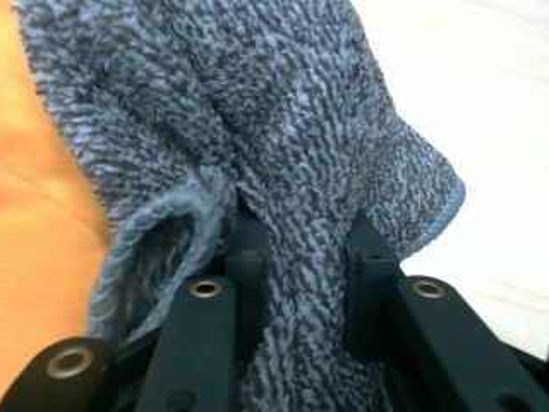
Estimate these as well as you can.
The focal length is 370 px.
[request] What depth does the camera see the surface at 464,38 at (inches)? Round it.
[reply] About 10 inches.
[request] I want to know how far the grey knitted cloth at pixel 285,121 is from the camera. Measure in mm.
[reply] About 84 millimeters.
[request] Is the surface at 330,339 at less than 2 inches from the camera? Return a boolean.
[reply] False
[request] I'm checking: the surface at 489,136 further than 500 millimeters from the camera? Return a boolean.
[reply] False
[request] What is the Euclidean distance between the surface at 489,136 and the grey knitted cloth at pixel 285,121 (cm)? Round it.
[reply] About 17 centimeters.
